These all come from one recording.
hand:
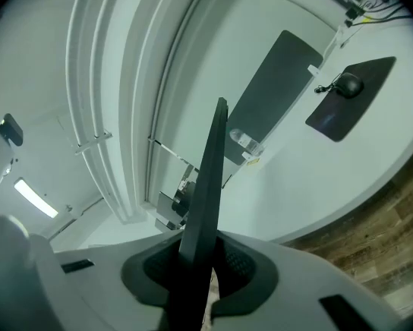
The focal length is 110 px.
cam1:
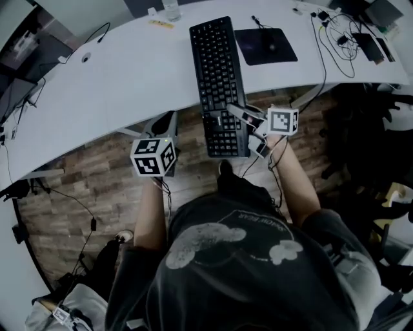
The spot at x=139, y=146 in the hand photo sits 133 centimetres from the camera.
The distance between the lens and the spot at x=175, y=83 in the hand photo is 95 centimetres.
